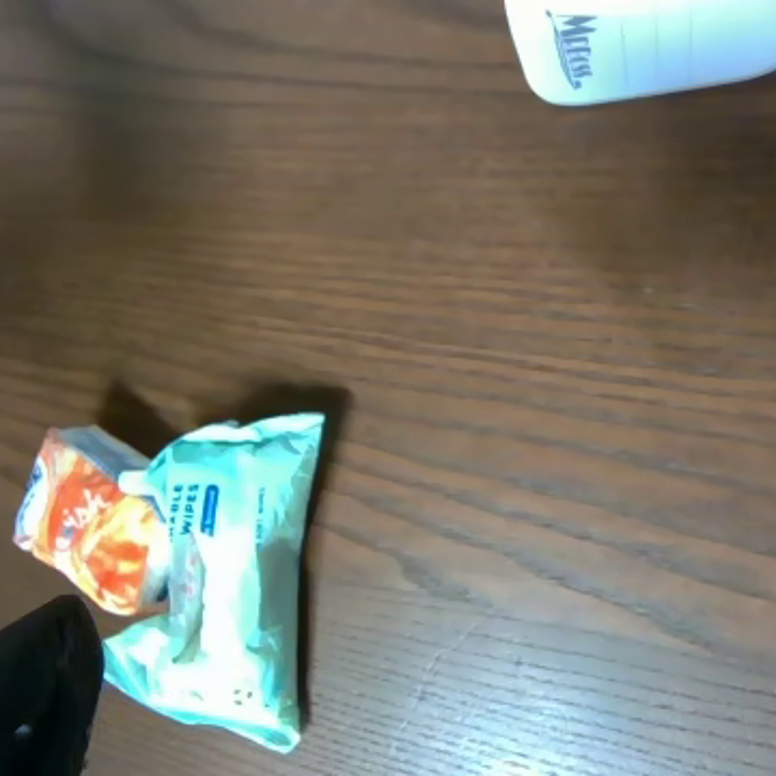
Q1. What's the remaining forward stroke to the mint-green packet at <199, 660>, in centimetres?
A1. 11.0 cm

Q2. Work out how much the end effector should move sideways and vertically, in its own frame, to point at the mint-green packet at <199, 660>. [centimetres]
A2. left 8.1 cm; down 11.8 cm

